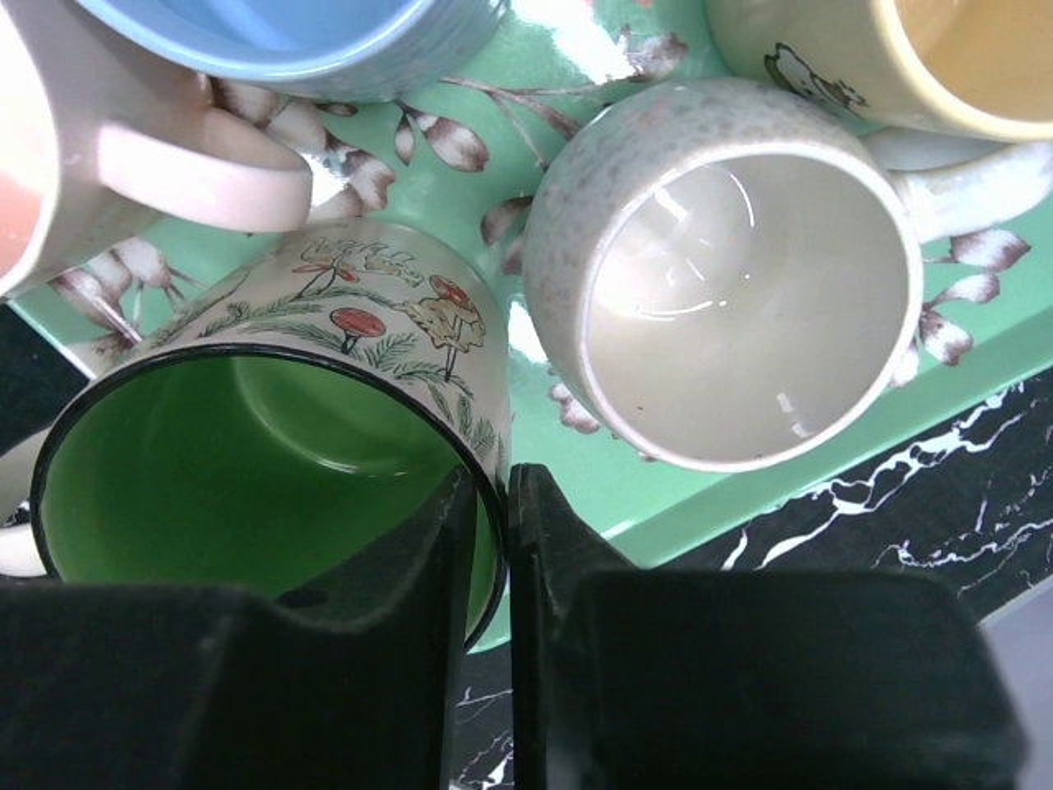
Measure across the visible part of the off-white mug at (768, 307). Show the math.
Real size ≈ 8.3 cm
Edges: (734, 470), (811, 106)
Apparent size = √((811 - 734)² + (470 - 106)²) = 372 px
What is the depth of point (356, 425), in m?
0.208
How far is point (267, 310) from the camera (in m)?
0.135
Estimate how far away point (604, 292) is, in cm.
21.8
